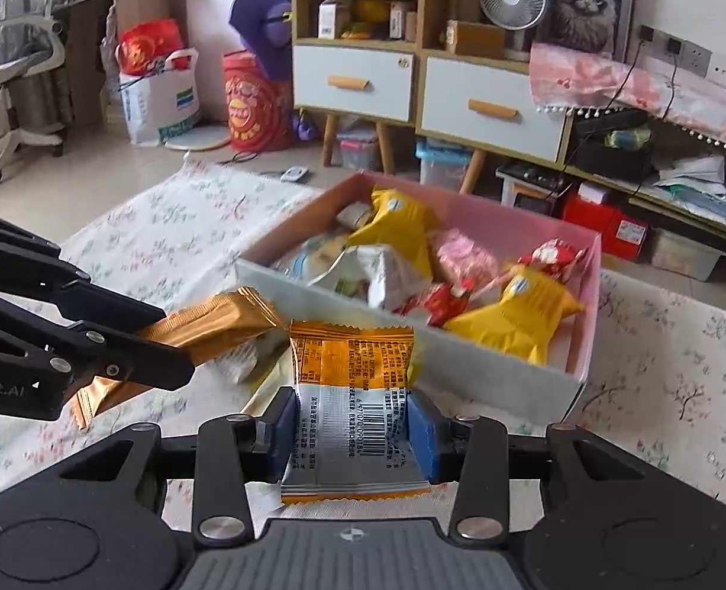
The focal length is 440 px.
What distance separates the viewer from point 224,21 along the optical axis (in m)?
1.429

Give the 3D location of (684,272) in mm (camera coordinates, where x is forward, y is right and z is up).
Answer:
(955, 868, 60)

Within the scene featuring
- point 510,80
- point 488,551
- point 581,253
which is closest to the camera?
point 488,551

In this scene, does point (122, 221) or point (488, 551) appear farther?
point (122, 221)

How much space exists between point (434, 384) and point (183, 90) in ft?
5.439

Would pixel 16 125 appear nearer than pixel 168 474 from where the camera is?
No

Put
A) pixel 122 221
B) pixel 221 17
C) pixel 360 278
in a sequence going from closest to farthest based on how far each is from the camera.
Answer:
pixel 360 278 < pixel 122 221 < pixel 221 17

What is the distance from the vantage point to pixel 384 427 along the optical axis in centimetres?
13.2

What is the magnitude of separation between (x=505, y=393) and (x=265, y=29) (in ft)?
4.254

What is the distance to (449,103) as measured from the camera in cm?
101.1

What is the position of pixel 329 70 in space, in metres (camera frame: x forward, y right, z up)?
(1.096, -0.089, 0.618)

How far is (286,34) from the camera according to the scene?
1.136 m

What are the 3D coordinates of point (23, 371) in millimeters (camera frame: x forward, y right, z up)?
(90, -90, -21)

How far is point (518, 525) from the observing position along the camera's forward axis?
0.655 feet

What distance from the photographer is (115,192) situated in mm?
1272

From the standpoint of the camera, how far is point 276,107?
4.439ft

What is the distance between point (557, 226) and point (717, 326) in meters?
0.205

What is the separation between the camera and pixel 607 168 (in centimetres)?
89.8

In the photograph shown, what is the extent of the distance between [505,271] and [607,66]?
0.876m

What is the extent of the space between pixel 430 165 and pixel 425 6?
1.455 ft

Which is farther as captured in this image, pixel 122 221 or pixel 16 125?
pixel 16 125

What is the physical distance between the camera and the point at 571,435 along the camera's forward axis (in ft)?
0.275

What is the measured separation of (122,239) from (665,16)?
4.409 ft
